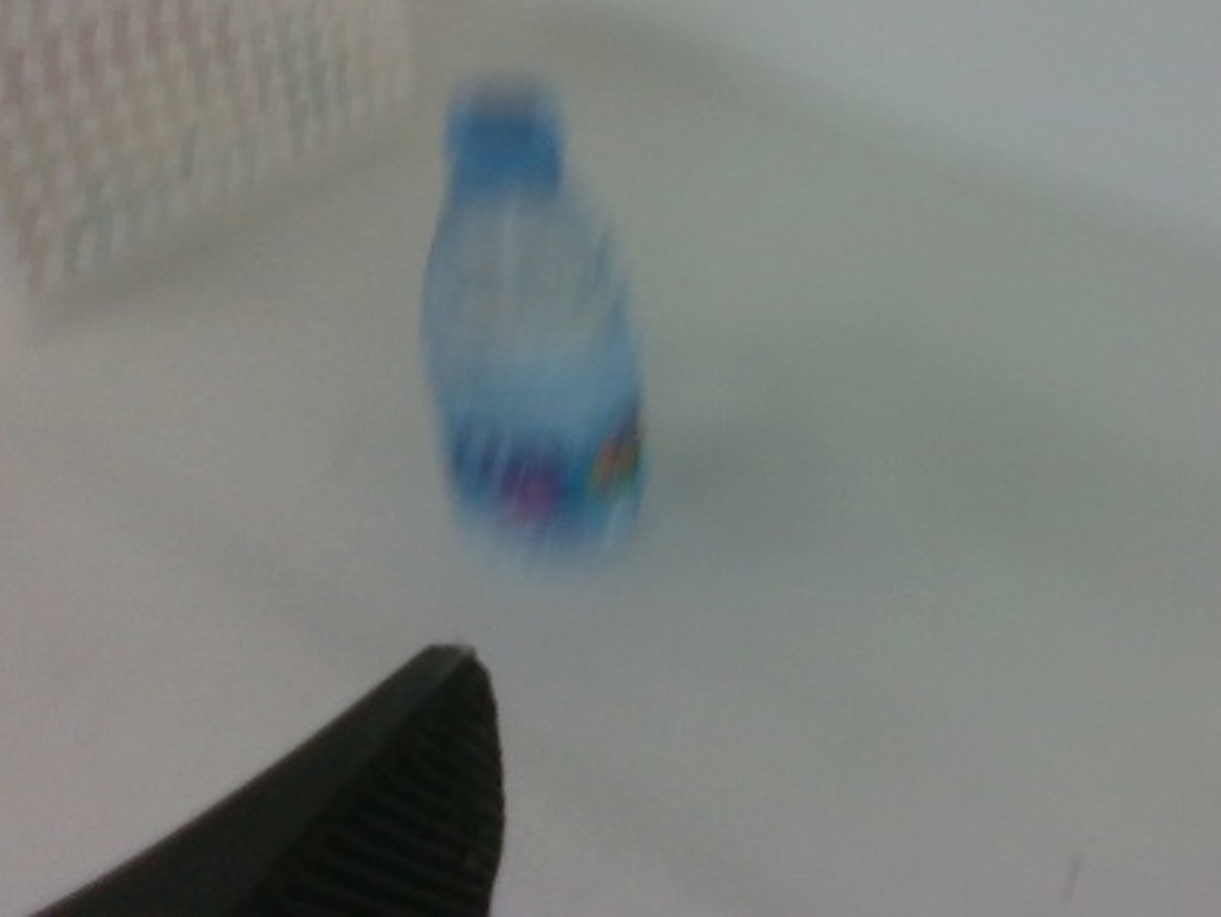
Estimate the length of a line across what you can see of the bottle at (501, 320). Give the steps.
True size ≈ 6.0 cm
Endpoints: (424, 332), (628, 301)
Size in pixels = √((628 - 424)² + (332 - 301)²) = 206 px
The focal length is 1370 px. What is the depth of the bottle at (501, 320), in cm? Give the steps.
Depth = focal length · true size / size in pixels = 1370 · 6.0 / 206 = 39.9 cm
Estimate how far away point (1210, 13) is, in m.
0.573
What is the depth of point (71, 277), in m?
0.555
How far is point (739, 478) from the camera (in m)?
0.490
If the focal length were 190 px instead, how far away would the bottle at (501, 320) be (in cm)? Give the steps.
Depth = focal length · true size / size in pixels = 190 · 6.0 / 206 = 5.5 cm
